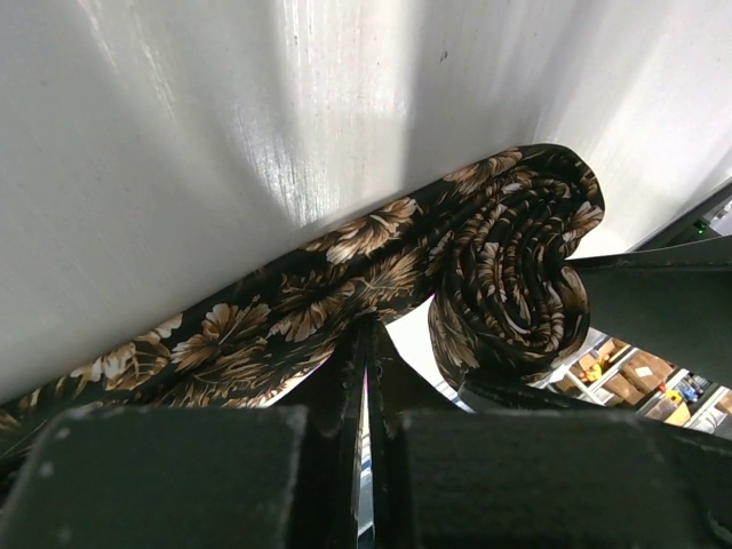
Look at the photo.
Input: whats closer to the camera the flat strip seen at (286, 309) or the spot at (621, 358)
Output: flat strip seen at (286, 309)
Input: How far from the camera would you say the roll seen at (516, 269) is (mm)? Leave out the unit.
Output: 125
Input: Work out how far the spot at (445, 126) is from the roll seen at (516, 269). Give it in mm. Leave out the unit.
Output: 47
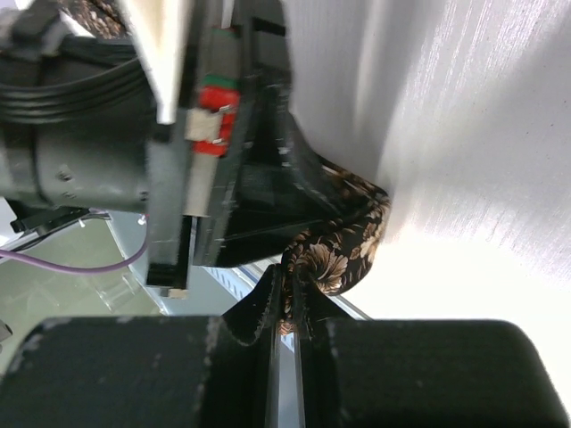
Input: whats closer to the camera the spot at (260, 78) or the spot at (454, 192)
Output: spot at (260, 78)
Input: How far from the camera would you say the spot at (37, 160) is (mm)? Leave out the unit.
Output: 101
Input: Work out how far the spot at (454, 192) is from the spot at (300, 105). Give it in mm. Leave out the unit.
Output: 95
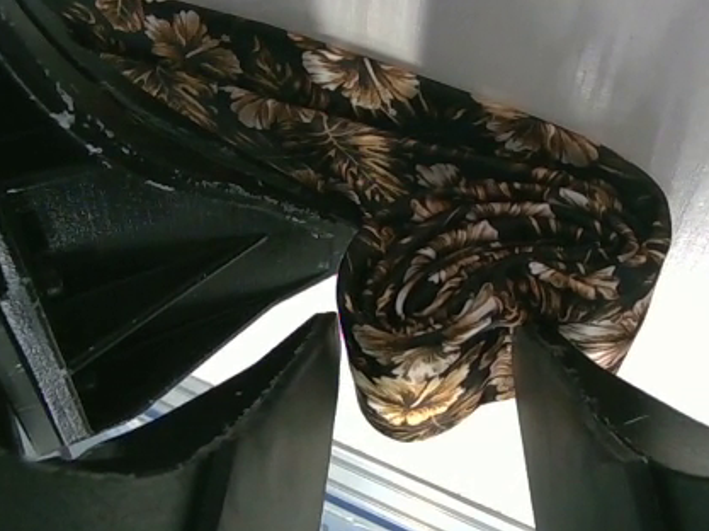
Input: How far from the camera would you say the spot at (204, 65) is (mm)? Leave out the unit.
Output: 166
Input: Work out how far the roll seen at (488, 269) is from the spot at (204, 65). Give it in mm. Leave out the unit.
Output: 86
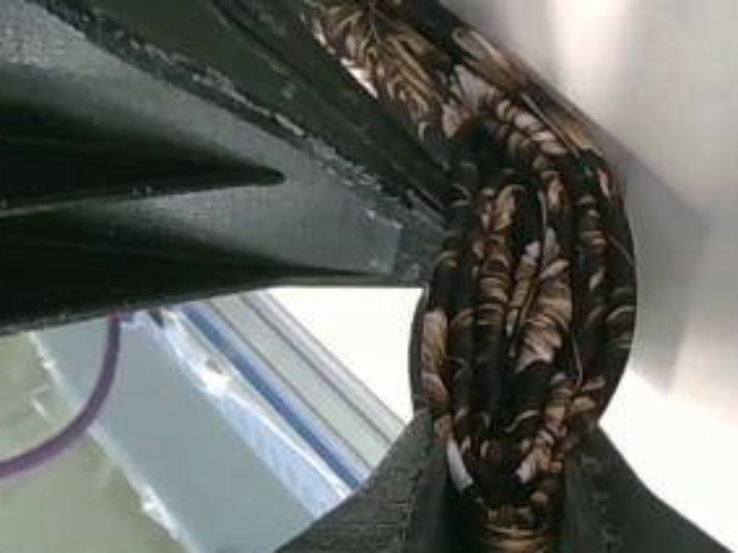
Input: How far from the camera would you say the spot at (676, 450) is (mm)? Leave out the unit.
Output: 204
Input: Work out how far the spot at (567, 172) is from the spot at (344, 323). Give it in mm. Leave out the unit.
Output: 148
